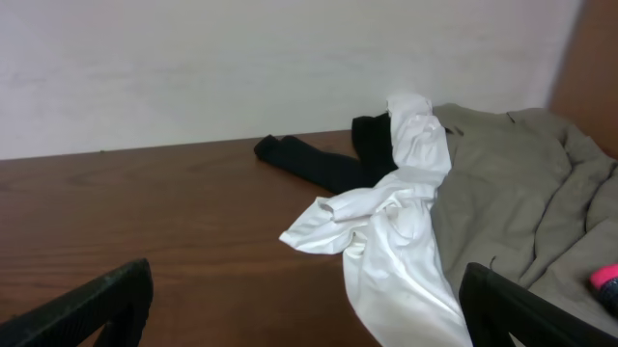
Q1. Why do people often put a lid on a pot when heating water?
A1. A lid keeps heat in, so the water boils sooner.

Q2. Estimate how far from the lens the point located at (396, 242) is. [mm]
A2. 307 millimetres

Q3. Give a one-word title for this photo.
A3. Laundry

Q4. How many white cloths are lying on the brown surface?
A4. Just one

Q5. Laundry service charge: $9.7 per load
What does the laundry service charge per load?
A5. The laundry service charges $9.7 per load.

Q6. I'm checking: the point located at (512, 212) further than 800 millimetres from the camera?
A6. no

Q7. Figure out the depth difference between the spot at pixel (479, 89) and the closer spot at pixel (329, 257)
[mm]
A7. 277 millimetres

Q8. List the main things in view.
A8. White cloth, black cloth, grey-green cloth, brown surface, pale wall, dark gripper fingers

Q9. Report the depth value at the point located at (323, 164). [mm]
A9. 465 millimetres

